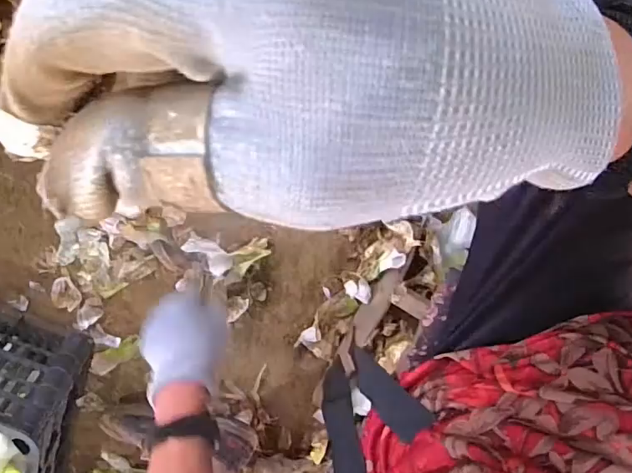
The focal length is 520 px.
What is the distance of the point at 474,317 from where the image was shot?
0.38 meters

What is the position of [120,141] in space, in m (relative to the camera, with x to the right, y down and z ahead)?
(-0.035, -0.017, 0.088)

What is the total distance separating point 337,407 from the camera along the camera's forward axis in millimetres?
485

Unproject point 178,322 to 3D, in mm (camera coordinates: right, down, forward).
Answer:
(-134, 87, 495)

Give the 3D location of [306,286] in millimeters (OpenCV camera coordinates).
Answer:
(-11, 63, 651)

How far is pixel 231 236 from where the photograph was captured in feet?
1.98

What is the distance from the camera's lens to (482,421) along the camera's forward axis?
29.1 cm

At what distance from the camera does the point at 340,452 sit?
442mm

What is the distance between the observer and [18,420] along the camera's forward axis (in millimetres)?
443

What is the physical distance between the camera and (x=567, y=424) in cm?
23.9

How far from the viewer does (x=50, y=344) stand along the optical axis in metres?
0.58

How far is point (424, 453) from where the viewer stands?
311 mm

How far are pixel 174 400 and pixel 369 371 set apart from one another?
17.4 cm
